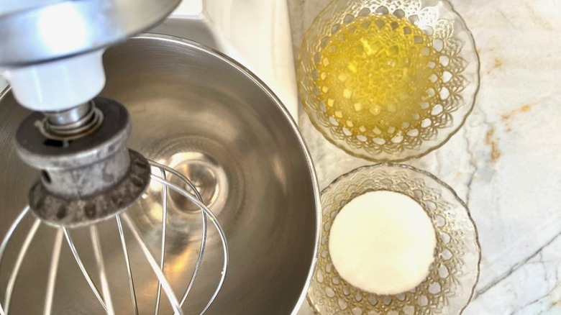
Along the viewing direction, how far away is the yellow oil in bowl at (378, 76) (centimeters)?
49.5 centimeters
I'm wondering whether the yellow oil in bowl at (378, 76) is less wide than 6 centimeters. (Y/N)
N
